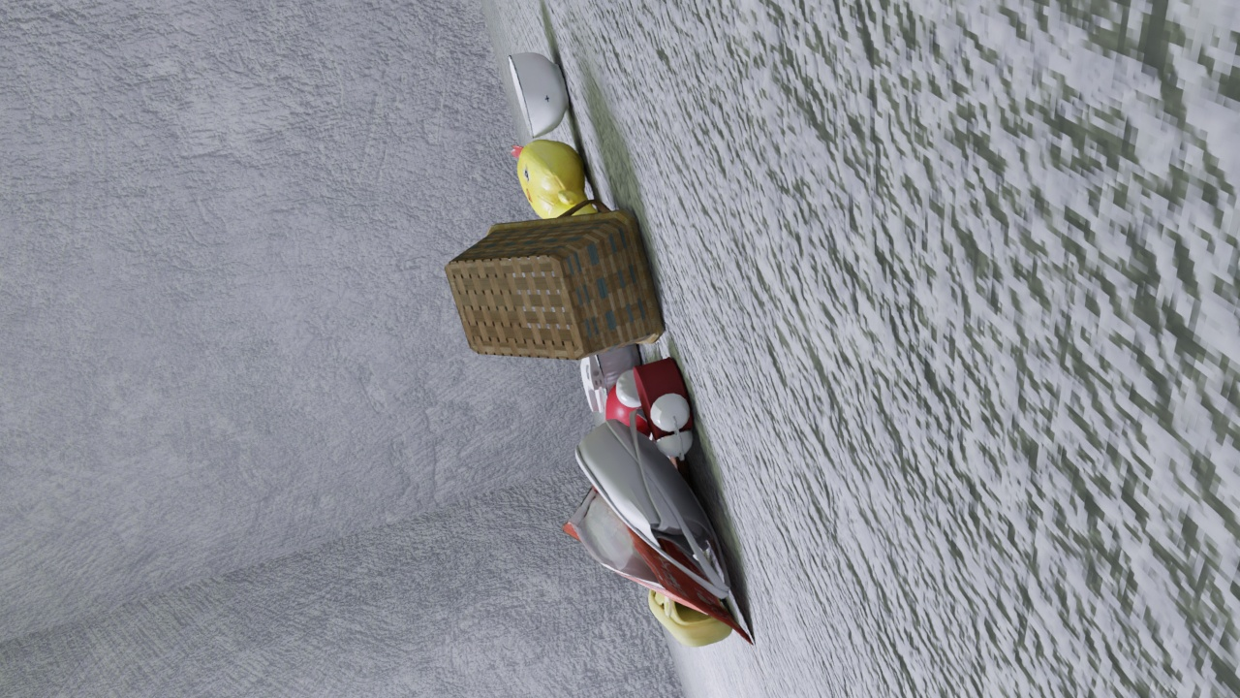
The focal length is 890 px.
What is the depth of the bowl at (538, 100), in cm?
121.0
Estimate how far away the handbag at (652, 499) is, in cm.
100.0
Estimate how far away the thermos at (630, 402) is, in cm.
119.5
